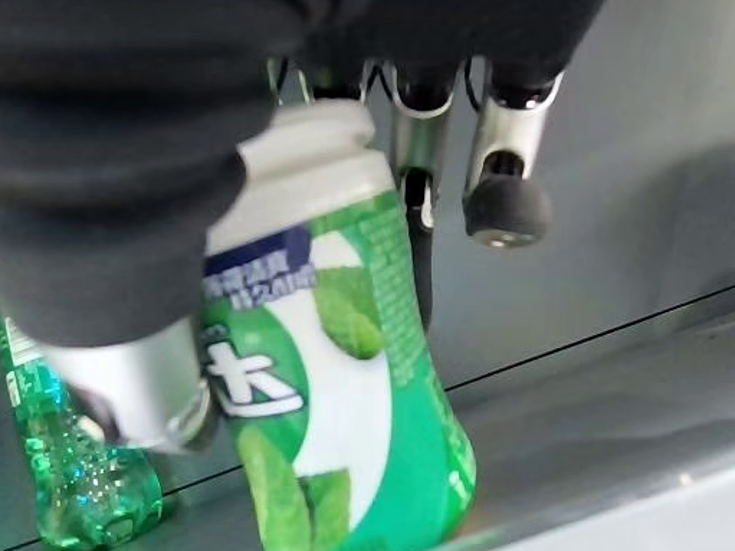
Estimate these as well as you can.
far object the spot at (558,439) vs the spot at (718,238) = spot at (718,238)
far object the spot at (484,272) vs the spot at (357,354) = spot at (484,272)
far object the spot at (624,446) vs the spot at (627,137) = spot at (627,137)
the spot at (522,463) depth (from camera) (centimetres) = 11.9
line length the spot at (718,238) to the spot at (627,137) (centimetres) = 8.6
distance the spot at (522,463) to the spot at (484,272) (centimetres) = 19.6
